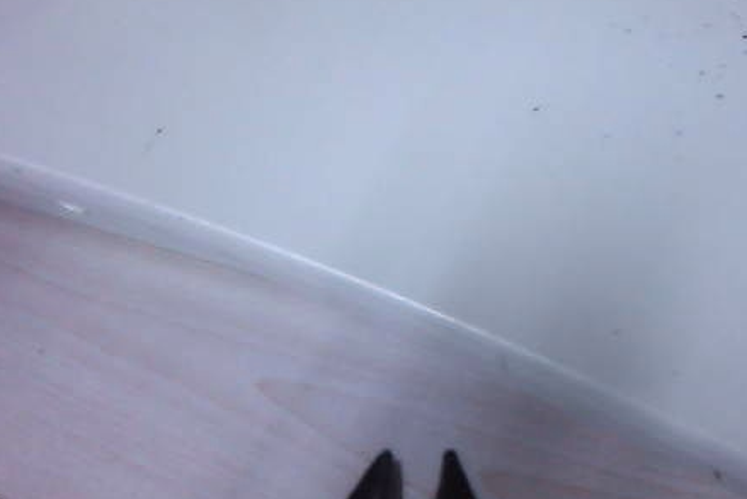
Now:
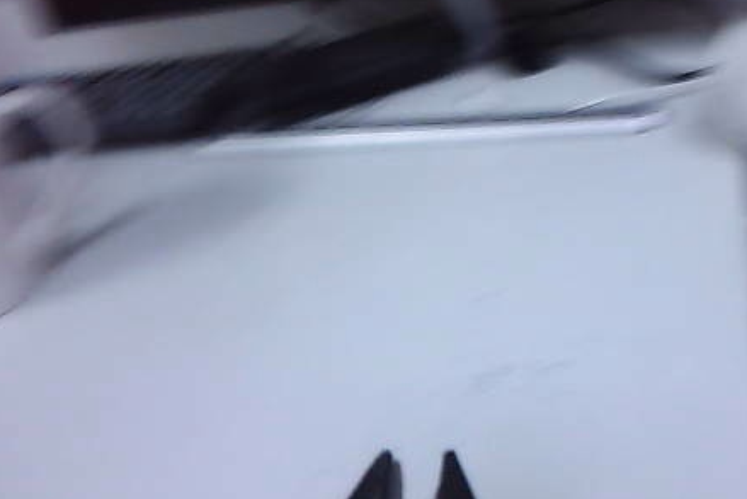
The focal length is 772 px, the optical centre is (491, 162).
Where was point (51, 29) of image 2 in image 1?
out of view
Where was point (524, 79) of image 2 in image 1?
out of view
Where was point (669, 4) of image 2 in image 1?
out of view
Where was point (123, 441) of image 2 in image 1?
[295, 48]
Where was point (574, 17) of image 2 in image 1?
out of view
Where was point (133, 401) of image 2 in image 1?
[303, 4]
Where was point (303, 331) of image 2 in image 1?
out of view
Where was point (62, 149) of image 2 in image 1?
out of view
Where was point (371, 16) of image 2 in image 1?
out of view
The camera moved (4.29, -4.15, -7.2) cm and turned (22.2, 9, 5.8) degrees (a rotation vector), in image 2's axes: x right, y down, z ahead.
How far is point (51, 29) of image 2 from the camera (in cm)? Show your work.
In image 1: out of view, so can't triangulate
Estimated depth: about 57.8 cm
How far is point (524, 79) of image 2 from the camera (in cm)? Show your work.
In image 1: out of view, so can't triangulate
Estimated depth: about 53.0 cm
